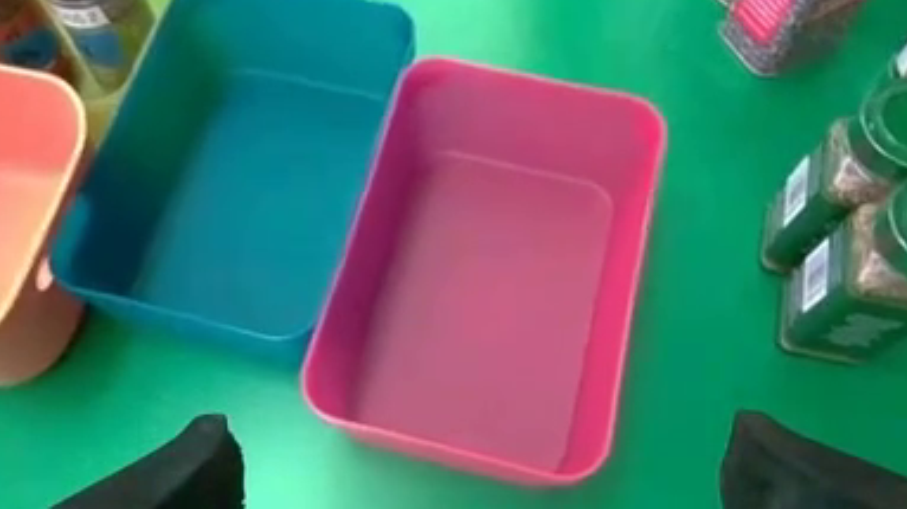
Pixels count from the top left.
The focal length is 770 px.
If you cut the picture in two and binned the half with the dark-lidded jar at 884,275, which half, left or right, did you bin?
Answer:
right
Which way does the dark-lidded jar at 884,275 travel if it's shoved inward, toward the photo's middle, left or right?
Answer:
left
